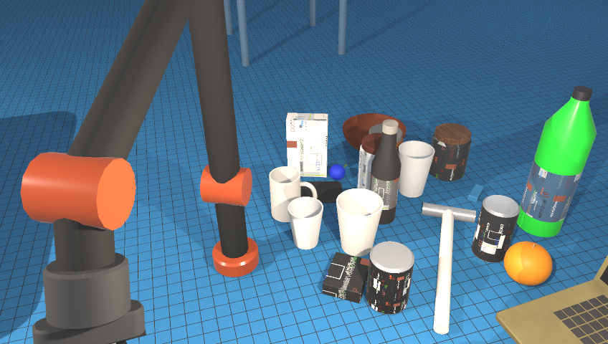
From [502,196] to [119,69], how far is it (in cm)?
71.7

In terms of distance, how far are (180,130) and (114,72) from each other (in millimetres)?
911

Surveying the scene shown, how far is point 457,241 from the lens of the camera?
0.98 meters

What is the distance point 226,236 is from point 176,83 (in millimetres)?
944

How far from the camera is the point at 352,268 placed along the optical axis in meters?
0.89

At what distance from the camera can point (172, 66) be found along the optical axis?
1793mm

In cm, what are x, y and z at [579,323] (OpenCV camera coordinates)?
(45.8, 25.2, 79.6)

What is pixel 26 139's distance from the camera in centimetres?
135.3

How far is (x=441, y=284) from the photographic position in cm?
85.5

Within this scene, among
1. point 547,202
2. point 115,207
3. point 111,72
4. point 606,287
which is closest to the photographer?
point 115,207

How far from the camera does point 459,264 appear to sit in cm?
92.9

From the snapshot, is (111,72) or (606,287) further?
(606,287)

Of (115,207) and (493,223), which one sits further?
(493,223)

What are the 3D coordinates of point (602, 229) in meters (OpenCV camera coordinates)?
(0.628, 0.121, 1.007)

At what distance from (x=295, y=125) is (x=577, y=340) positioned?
682 millimetres

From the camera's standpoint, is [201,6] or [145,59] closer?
[145,59]

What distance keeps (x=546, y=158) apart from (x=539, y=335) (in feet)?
1.08

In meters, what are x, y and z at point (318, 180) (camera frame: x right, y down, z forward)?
(0.036, 0.020, 1.169)

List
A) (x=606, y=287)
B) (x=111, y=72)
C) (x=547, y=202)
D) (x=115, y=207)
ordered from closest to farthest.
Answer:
(x=115, y=207) → (x=111, y=72) → (x=606, y=287) → (x=547, y=202)

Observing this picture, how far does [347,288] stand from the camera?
0.85 meters

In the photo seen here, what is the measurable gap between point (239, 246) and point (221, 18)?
41.7 cm

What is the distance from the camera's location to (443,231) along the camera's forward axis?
974 mm

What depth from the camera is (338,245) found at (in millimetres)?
978
